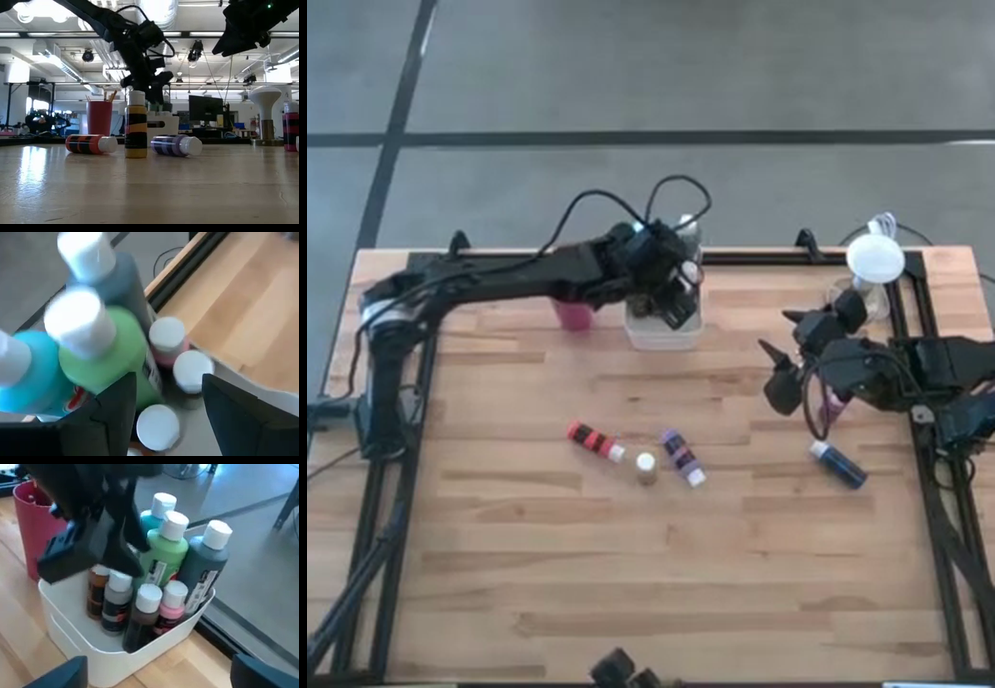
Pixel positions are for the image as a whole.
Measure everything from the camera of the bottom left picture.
fingertip-to-magenta cup at (x=44, y=525) lateral offset (millimetres): left by 132
tool tip to the white tray at (x=120, y=655) (millimetres): 193
